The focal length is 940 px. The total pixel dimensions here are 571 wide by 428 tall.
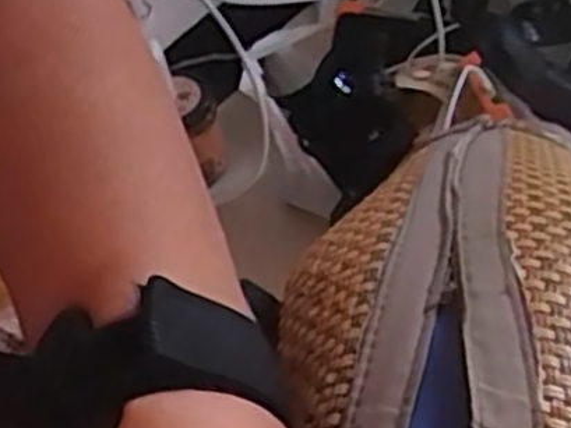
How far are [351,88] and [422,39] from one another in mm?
100

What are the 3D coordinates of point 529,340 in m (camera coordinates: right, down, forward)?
(0.066, 0.034, 0.248)

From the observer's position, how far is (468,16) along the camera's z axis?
2.491 ft

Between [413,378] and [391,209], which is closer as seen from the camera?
[413,378]

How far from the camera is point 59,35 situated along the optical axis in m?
0.25

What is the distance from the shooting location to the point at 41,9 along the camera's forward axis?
24.8 cm

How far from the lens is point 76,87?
0.24m

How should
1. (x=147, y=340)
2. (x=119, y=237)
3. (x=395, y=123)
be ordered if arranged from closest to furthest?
(x=147, y=340), (x=119, y=237), (x=395, y=123)

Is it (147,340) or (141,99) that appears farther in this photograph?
(141,99)

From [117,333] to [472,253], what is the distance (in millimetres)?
116

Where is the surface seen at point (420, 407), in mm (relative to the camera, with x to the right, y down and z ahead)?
(35, 51, 242)

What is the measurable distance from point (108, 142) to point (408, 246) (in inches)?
3.92

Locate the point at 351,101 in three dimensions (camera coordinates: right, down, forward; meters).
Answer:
(0.047, -0.081, 0.674)

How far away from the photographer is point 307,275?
304 mm

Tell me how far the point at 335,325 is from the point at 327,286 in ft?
0.06

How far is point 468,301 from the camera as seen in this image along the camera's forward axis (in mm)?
259

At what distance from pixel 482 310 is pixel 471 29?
0.55 m

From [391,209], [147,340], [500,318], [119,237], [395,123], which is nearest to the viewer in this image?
[147,340]

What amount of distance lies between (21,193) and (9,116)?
20mm

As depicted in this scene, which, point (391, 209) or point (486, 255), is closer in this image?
point (486, 255)

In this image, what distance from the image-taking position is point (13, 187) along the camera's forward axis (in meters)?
0.24

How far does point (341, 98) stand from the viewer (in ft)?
2.25

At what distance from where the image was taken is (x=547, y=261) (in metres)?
0.27
